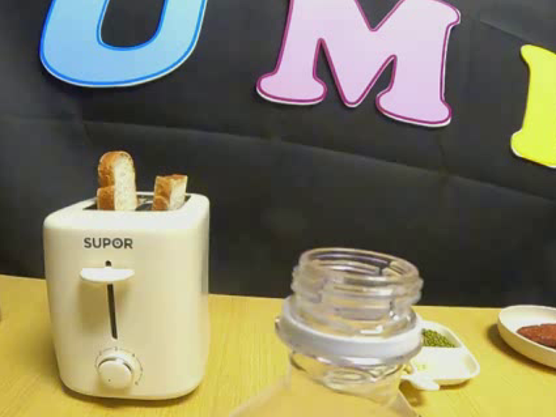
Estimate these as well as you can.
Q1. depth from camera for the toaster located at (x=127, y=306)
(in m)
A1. around 0.271 m

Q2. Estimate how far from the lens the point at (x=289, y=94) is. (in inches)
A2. around 26.1 in

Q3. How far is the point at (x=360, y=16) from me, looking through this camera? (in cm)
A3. around 67.8 cm

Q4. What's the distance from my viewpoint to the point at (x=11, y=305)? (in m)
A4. around 0.450 m

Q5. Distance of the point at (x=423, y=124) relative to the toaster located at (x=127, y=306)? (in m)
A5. around 0.613 m

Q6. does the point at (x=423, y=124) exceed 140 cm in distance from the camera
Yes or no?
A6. no

